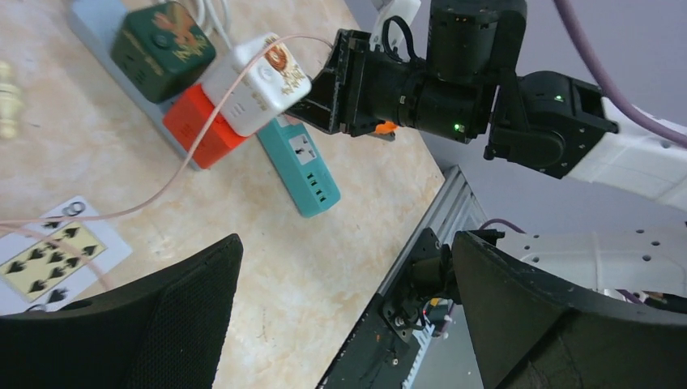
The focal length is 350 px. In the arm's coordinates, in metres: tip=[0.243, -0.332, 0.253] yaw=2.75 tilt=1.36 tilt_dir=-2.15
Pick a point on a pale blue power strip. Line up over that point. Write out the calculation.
Pale blue power strip: at (284, 138)
Where the gripper would land: (168, 296)
Offset right in the image: about 0.080 m
Offset up in the image: about 0.183 m
Image right, in the arm's axes = (cos(yaw), sin(yaw)) = (cos(2.75), sin(2.75)) = (-0.924, 0.382)
Image up, in the arm's axes = (-sin(yaw), cos(yaw)) = (-0.382, -0.924)
Move = offset right * image right + offset up * image up = 0.080 * (-0.924, 0.382) + 0.183 * (-0.382, -0.924) = (-0.144, -0.139) m
New position = tip + move = (0.243, -0.332) + (-0.144, -0.139) = (0.099, -0.471) m
Distance to move = sqrt((-0.144)^2 + (-0.139)^2) = 0.200 m
Lined up before moving (within 0.02 m)? 0.200 >= 0.02, so no
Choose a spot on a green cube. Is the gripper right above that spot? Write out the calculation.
Green cube: at (163, 49)
Where the gripper would land: (168, 296)
Offset right in the image: about -0.069 m
Offset up in the image: about 0.173 m
Image right, in the arm's axes = (cos(yaw), sin(yaw)) = (cos(2.75), sin(2.75)) = (-0.924, 0.382)
Image up, in the arm's axes = (-sin(yaw), cos(yaw)) = (-0.382, -0.924)
Move = offset right * image right + offset up * image up = -0.069 * (-0.924, 0.382) + 0.173 * (-0.382, -0.924) = (-0.002, -0.186) m
New position = tip + move = (0.243, -0.332) + (-0.002, -0.186) = (0.241, -0.518) m
Distance to move = sqrt((-0.002)^2 + (-0.186)^2) = 0.186 m
Lined up (within 0.02 m)? 0.186 >= 0.02, so no
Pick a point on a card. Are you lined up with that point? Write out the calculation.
Card: at (46, 275)
Where the gripper would land: (168, 296)
Offset right in the image: about -0.088 m
Offset up in the image: about 0.006 m
Image right, in the arm's axes = (cos(yaw), sin(yaw)) = (cos(2.75), sin(2.75)) = (-0.924, 0.382)
Image up, in the arm's axes = (-sin(yaw), cos(yaw)) = (-0.382, -0.924)
Move = offset right * image right + offset up * image up = -0.088 * (-0.924, 0.382) + 0.006 * (-0.382, -0.924) = (0.079, -0.039) m
New position = tip + move = (0.243, -0.332) + (0.079, -0.039) = (0.322, -0.371) m
Distance to move = sqrt(0.079^2 + (-0.039)^2) = 0.088 m
Lined up (within 0.02 m)? 0.088 >= 0.02, so no
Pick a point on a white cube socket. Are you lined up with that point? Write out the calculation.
White cube socket: at (275, 85)
Where the gripper would land: (168, 296)
Offset right in the image: about 0.002 m
Offset up in the image: about 0.142 m
Image right, in the arm's axes = (cos(yaw), sin(yaw)) = (cos(2.75), sin(2.75)) = (-0.924, 0.382)
Image up, in the arm's axes = (-sin(yaw), cos(yaw)) = (-0.382, -0.924)
Move = offset right * image right + offset up * image up = 0.002 * (-0.924, 0.382) + 0.142 * (-0.382, -0.924) = (-0.056, -0.130) m
New position = tip + move = (0.243, -0.332) + (-0.056, -0.130) = (0.187, -0.462) m
Distance to move = sqrt((-0.056)^2 + (-0.130)^2) = 0.142 m
Lined up (within 0.02 m)? 0.142 >= 0.02, so no
